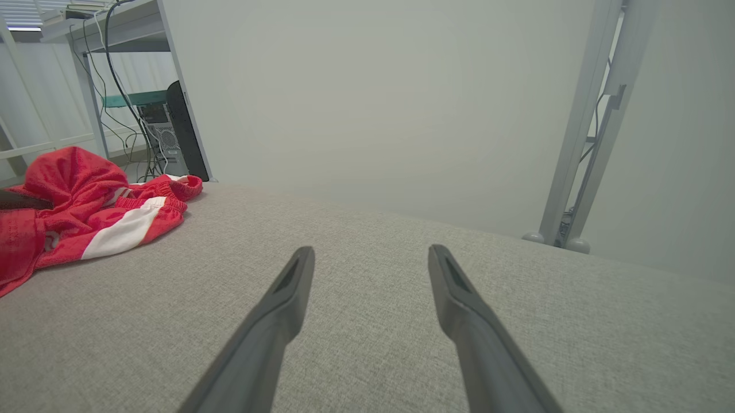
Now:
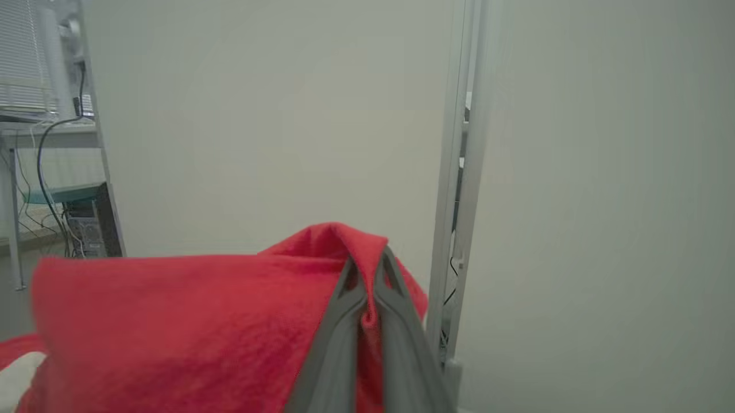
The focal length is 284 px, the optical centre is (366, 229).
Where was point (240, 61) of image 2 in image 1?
out of view
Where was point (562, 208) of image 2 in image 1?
out of view
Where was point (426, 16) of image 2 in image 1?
out of view
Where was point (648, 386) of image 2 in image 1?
out of view
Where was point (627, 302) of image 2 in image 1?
out of view
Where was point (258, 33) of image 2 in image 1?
out of view
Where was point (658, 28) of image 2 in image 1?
out of view
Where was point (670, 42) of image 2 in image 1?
out of view
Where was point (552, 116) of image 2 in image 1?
out of view
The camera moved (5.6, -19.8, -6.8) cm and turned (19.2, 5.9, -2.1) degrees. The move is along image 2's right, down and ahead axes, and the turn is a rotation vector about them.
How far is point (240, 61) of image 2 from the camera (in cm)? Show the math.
Same point in image 1: out of view, so can't triangulate
Depth by eye ≈ 48.5 cm
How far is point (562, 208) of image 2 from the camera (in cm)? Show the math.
Same point in image 1: out of view, so can't triangulate
Depth by eye ≈ 41.0 cm
